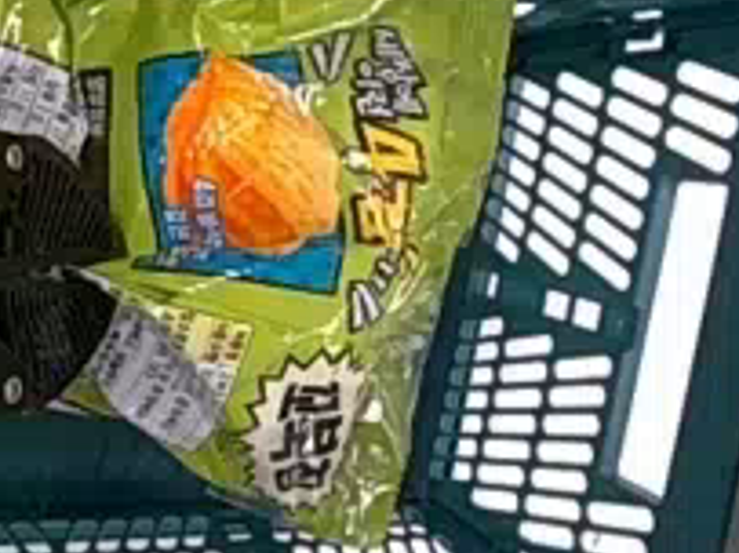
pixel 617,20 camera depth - 26.9cm.
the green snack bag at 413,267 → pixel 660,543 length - 10.7cm.
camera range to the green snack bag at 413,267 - 23.9cm.
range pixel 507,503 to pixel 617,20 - 17.7cm.
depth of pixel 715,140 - 23.2cm.
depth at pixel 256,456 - 22.6cm.
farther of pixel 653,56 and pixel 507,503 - Pixel 507,503.
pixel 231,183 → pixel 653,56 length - 14.4cm.
